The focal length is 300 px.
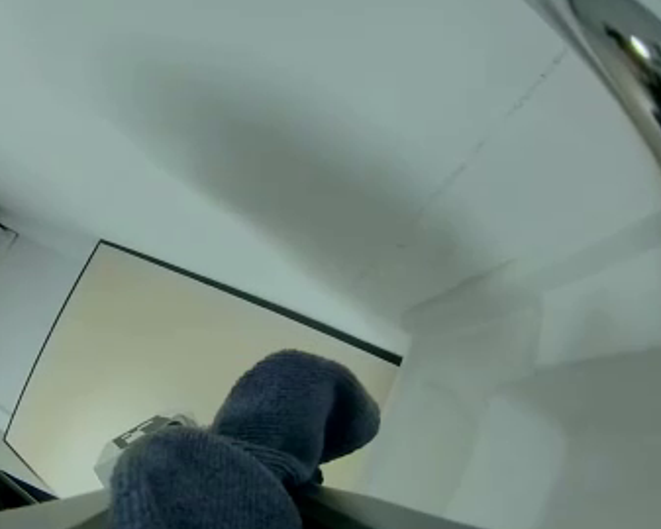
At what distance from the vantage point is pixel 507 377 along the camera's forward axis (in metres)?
0.357

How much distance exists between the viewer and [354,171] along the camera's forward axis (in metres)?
0.360

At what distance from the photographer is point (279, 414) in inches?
3.40

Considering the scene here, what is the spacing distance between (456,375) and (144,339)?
2.764ft

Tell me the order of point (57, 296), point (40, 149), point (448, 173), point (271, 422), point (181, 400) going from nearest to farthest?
point (271, 422)
point (448, 173)
point (40, 149)
point (181, 400)
point (57, 296)

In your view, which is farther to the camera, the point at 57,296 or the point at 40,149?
the point at 57,296

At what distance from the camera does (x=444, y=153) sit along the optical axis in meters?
0.295

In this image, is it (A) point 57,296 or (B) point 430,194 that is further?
(A) point 57,296

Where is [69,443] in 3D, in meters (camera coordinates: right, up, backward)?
(-0.816, -0.562, -0.583)

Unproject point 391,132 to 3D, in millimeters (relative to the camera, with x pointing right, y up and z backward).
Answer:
(62, 128, -298)

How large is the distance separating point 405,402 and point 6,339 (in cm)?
186.6

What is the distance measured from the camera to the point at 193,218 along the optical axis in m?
0.583

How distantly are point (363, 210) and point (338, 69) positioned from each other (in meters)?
0.190

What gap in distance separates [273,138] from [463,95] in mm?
206

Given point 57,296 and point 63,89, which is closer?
point 63,89

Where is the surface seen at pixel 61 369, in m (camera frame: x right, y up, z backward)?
(-0.904, -0.330, -0.688)

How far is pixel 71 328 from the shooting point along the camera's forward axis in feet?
2.489

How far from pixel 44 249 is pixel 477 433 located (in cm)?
193.0

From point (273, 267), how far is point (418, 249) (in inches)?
13.10

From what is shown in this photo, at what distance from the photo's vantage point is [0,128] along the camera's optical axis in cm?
40.6

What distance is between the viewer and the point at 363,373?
797mm

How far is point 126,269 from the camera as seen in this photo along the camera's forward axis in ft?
2.875

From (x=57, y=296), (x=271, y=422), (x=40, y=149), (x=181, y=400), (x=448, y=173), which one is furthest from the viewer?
(x=57, y=296)
